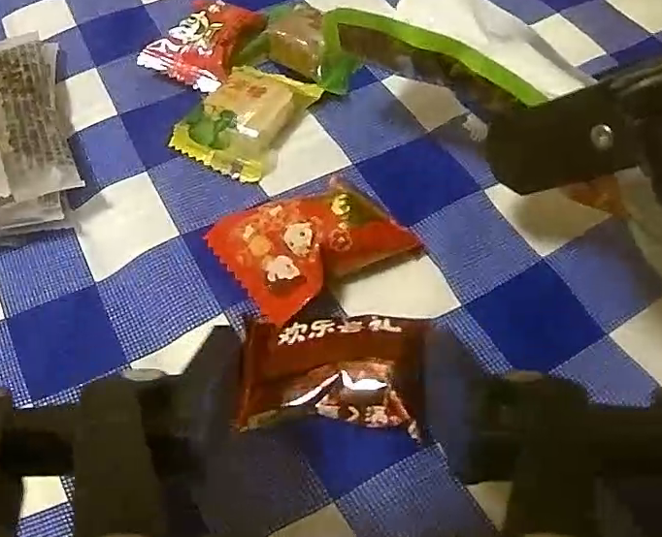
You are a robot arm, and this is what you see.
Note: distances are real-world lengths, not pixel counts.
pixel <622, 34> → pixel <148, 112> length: 178 mm
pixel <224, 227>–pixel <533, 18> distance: 152 mm
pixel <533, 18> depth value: 256 mm
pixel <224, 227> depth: 183 mm
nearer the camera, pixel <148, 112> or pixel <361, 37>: pixel <361, 37>
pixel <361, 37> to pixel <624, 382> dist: 110 mm
